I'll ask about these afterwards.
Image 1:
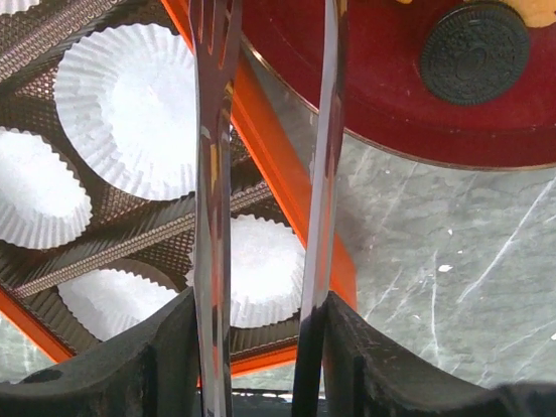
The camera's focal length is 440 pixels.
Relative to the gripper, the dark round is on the right.
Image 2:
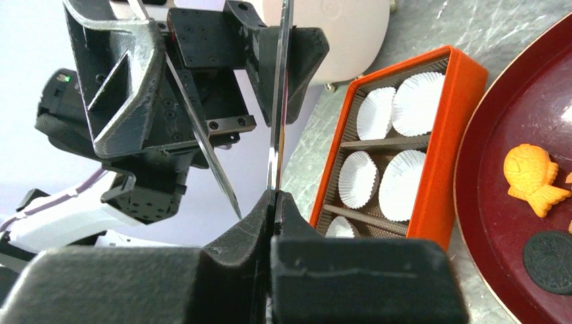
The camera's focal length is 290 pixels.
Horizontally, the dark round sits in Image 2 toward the right.
